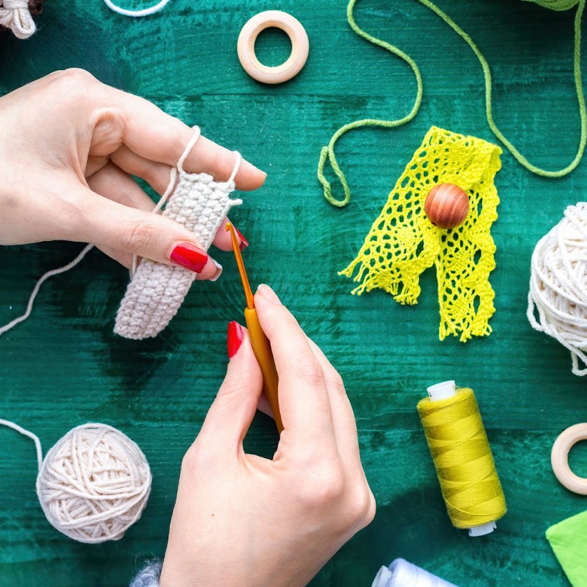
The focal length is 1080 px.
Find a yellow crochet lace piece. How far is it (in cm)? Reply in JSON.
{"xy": [425, 240], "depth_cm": 54.1}
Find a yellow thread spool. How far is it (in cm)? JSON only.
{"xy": [462, 458], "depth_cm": 52.0}
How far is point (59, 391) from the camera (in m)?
0.54
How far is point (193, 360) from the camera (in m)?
0.55
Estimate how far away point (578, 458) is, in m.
0.55
